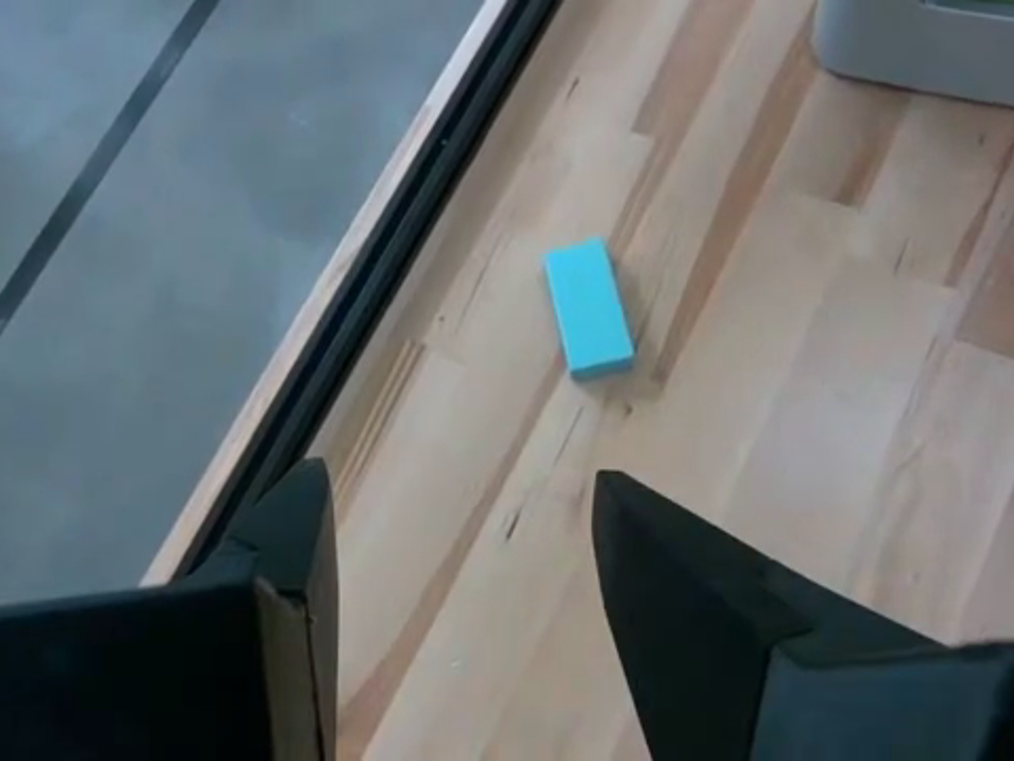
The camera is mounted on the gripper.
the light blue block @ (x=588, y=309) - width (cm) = 3.1
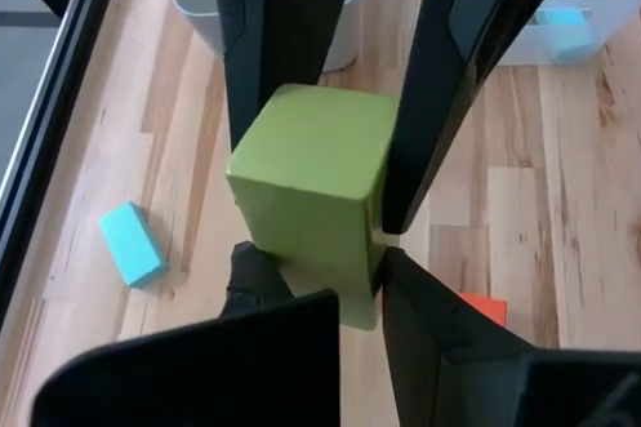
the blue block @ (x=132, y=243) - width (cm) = 3.3
